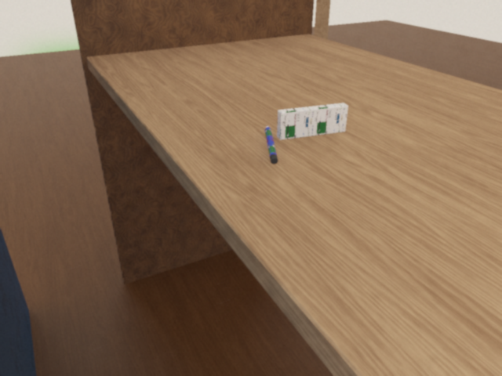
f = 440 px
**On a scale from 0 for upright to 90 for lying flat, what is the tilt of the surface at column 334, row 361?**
0°.

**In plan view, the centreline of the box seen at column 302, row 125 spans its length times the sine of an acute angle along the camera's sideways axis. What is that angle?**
72°.

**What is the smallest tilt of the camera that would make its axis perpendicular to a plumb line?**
30°.

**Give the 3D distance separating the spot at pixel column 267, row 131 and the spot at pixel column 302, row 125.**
2.0 inches.

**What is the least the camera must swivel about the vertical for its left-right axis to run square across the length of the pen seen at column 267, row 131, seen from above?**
3°.

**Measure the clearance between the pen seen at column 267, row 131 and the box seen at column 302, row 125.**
0.3 inches.

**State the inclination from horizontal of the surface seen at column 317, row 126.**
90°.

